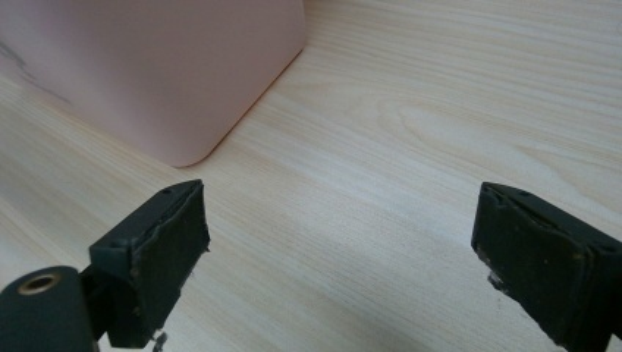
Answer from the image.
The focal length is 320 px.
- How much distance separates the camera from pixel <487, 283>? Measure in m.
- 0.140m
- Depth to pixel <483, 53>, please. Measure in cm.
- 21.8cm
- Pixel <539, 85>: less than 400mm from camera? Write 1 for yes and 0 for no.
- 1
